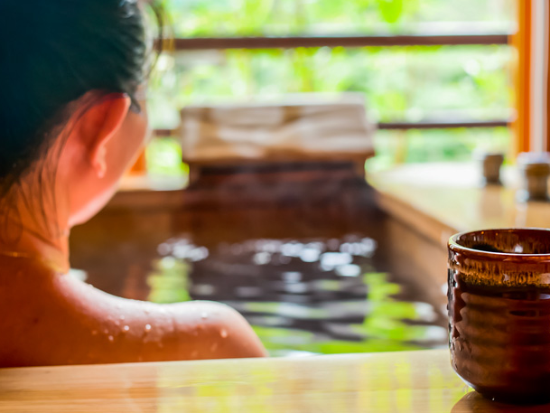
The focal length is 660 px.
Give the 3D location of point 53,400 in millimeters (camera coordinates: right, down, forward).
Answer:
(-200, 175, 599)

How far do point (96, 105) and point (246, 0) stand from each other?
21.0 ft

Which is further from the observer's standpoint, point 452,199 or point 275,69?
point 275,69

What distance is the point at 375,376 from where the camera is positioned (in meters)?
0.64

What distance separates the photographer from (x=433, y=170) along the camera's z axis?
112 inches

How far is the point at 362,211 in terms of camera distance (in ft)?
8.30

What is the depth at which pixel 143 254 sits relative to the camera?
7.78ft

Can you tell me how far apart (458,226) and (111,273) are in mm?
1199

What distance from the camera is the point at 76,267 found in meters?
2.31

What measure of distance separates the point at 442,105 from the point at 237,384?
302 inches

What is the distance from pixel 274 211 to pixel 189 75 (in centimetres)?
510

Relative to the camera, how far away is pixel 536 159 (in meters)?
2.00

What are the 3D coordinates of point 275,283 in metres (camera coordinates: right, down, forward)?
(0.00, 0.23, 1.97)

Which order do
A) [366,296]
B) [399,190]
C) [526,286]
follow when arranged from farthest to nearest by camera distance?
1. [399,190]
2. [366,296]
3. [526,286]

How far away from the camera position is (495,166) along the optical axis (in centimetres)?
233

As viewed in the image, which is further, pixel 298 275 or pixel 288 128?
pixel 288 128

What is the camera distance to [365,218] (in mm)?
2510

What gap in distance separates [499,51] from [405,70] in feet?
3.36

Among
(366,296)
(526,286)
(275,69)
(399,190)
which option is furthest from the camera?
(275,69)

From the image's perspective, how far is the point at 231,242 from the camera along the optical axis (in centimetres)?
246

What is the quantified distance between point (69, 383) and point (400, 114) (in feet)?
23.2

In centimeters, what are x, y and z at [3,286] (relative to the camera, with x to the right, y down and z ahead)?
(-32, 9, 78)
